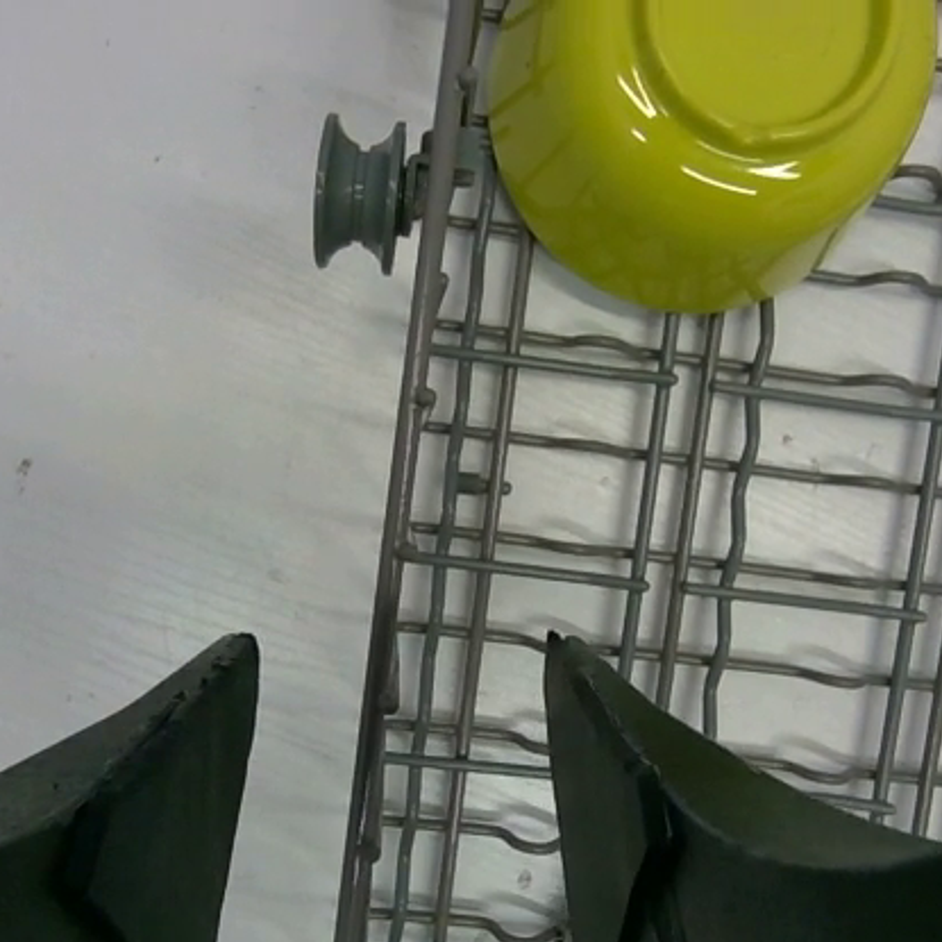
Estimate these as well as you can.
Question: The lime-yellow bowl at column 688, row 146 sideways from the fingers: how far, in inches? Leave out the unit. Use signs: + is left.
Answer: -2.5

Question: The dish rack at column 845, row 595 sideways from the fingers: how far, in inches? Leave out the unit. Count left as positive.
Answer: -5.1

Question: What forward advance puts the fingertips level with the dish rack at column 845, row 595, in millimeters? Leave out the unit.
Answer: 84

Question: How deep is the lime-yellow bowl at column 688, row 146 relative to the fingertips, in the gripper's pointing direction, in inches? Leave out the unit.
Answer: 4.5

